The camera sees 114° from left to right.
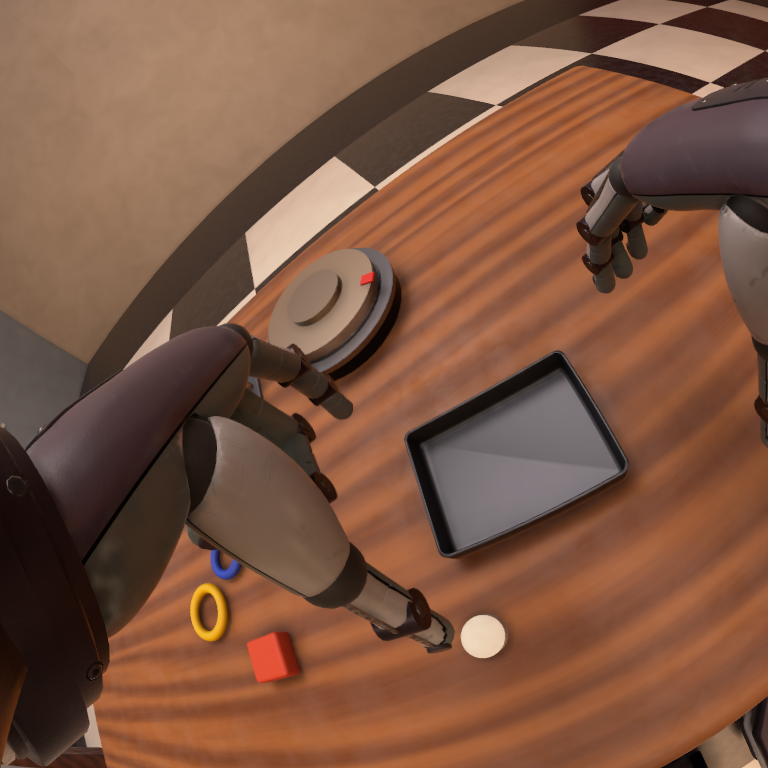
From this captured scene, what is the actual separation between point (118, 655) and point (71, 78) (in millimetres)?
5265

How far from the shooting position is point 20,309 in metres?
3.783

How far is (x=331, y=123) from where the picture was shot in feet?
11.453

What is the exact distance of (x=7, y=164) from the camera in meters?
2.516

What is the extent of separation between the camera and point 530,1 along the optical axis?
3112mm

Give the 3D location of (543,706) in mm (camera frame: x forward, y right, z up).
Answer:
(202, 120, -243)

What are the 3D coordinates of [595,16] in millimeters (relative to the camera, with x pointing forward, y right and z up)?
(2080, 2017, 3504)

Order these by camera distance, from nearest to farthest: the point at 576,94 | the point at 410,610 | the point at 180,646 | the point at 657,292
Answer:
the point at 410,610 → the point at 657,292 → the point at 180,646 → the point at 576,94

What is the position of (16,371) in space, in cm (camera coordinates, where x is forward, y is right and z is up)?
(353.3, -493.9, 16.8)

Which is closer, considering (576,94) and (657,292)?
(657,292)

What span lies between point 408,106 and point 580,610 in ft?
11.290

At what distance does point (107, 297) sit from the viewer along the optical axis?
173.17 inches

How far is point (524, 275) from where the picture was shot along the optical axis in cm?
39.1

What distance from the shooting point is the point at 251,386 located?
0.544m

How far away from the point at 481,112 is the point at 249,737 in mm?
2868

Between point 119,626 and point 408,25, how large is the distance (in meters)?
5.559

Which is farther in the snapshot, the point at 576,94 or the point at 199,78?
the point at 199,78

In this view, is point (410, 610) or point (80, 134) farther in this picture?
point (80, 134)

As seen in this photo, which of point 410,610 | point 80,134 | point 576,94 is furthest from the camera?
point 80,134

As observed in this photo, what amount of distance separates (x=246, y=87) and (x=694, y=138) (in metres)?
4.981

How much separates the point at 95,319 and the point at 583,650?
20.459 ft

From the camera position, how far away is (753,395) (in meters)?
0.213

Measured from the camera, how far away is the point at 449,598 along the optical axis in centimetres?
28.5
